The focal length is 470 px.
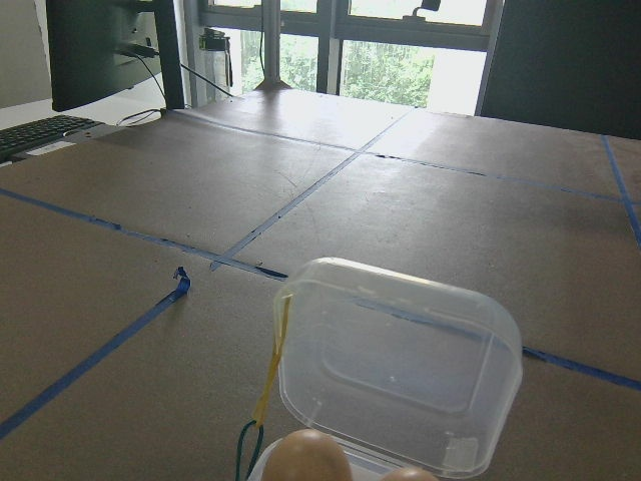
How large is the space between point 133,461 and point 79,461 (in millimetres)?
30

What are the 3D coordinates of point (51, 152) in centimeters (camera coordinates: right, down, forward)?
(-40.8, -13.7, 70.5)

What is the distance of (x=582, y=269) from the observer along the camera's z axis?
1.596 feet

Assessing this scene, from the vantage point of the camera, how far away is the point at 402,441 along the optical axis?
286mm

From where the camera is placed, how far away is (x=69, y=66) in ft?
2.512

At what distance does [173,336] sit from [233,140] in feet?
1.696

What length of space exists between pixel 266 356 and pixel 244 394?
39 mm

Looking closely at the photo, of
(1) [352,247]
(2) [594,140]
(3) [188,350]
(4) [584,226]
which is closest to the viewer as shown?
(3) [188,350]

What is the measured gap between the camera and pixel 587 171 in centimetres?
77.1

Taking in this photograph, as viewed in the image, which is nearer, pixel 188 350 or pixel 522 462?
pixel 522 462

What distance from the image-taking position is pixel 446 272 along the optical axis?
0.466 m

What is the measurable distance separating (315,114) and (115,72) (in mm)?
408

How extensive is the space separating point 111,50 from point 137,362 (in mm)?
761

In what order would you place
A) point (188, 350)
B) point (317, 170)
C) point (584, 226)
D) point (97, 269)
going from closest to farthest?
point (188, 350) → point (97, 269) → point (584, 226) → point (317, 170)

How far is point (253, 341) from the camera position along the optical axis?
360 mm

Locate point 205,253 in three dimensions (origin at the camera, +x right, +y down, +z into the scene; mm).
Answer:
(-117, 10, 472)

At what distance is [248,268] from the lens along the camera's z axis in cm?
45.2

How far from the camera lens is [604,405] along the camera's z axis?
322 mm

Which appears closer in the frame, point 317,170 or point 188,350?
point 188,350

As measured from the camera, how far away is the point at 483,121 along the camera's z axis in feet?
3.384

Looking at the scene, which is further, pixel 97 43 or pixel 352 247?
pixel 97 43

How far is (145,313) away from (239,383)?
114 mm

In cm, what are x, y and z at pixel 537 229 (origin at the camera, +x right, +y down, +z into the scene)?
(26.2, -1.6, 56.5)
